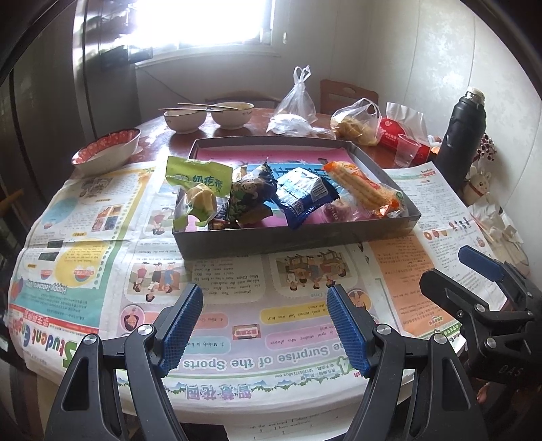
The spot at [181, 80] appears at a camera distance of 0.966 meters.
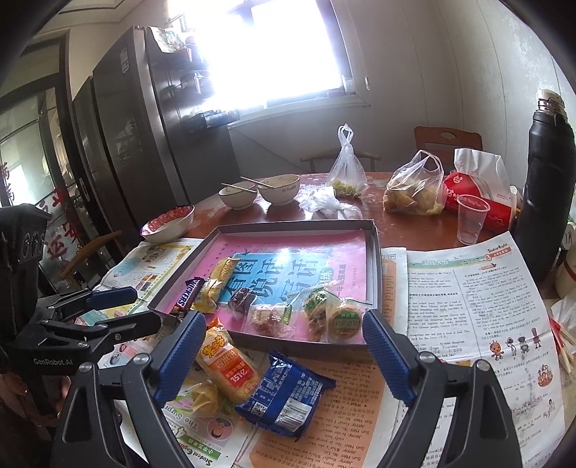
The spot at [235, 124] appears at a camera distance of 1.279 meters.
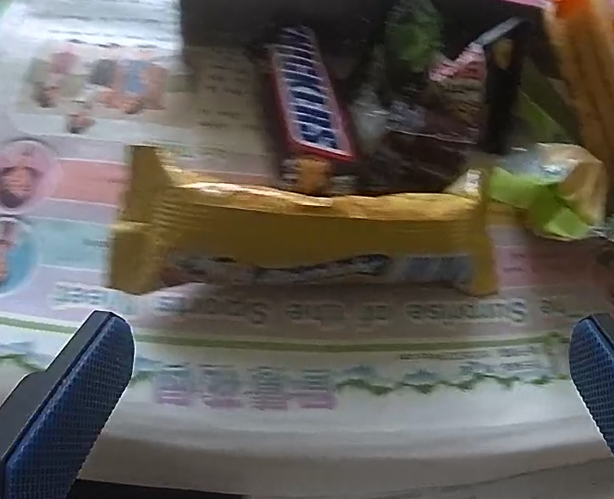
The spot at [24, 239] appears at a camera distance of 0.146 meters.
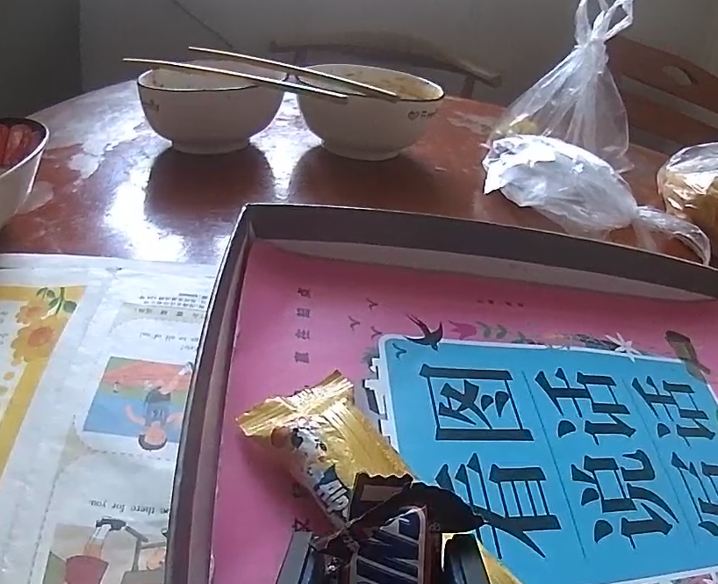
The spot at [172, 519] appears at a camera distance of 0.112 meters.
